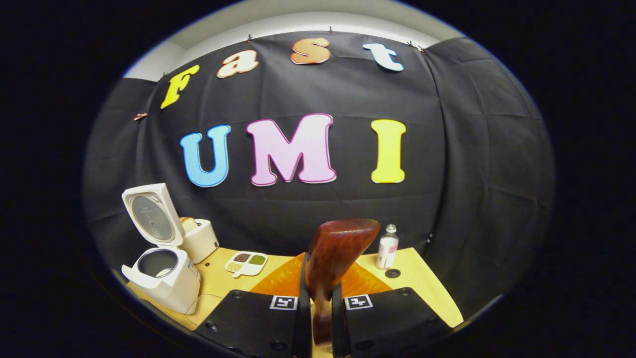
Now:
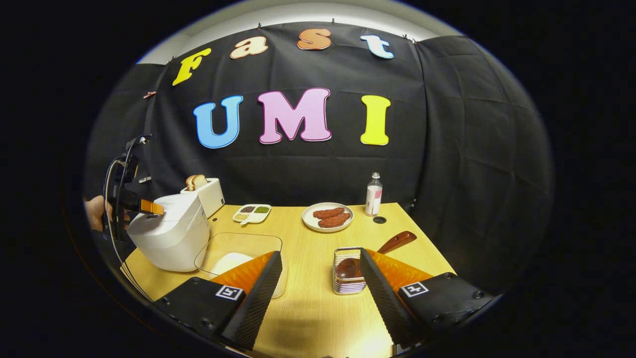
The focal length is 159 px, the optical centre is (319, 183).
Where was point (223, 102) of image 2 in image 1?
[210, 133]
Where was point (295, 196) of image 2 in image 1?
[296, 243]
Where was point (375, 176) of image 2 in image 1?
[390, 229]
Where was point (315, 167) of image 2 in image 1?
[318, 212]
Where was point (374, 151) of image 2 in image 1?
[387, 189]
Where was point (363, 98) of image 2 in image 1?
[373, 124]
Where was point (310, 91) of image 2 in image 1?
[308, 118]
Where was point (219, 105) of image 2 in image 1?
[206, 136]
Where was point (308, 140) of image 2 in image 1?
[309, 182]
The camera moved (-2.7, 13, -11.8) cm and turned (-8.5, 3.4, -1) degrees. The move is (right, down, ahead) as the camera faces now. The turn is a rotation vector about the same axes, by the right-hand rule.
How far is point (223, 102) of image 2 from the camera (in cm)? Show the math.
Same point in image 1: (210, 133)
Lens distortion: too large to triangulate
Estimated depth ≈ 60.7 cm
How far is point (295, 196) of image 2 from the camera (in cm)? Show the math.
Same point in image 1: (296, 243)
Lens distortion: too large to triangulate
Estimated depth ≈ 82.8 cm
